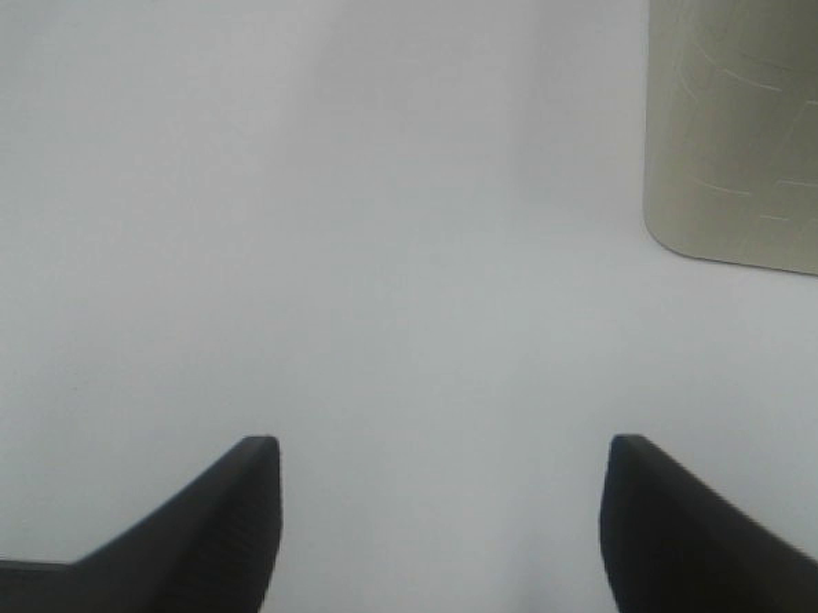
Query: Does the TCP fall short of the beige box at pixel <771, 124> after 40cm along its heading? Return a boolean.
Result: false
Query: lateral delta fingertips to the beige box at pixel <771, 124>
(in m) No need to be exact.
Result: 0.16m right
